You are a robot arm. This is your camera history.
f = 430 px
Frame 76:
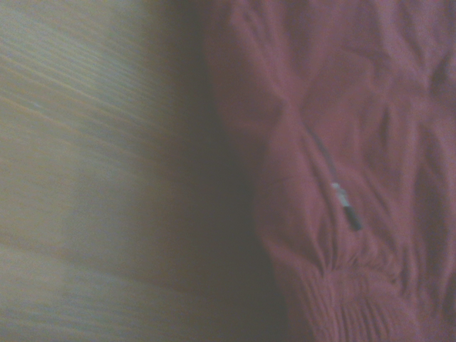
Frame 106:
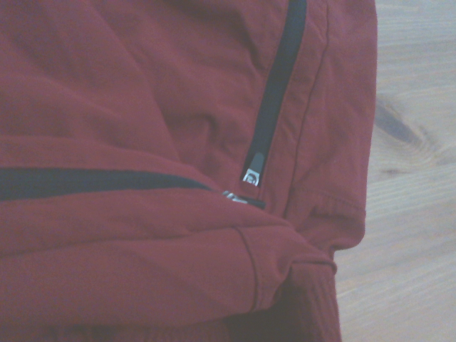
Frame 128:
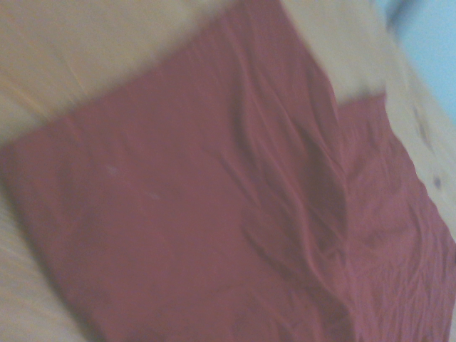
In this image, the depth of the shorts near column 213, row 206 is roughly 32cm.
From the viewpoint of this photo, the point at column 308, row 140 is 40cm away.
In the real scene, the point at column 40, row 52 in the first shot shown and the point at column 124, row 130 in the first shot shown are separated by 5cm, point to point.
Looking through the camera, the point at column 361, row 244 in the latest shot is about 42cm away.
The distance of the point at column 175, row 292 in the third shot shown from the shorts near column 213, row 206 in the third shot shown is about 7cm.
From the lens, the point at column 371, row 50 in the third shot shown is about 51cm away.
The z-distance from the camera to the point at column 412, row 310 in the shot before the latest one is 22cm.
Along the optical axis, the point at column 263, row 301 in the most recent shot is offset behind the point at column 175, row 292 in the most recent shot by 5cm.
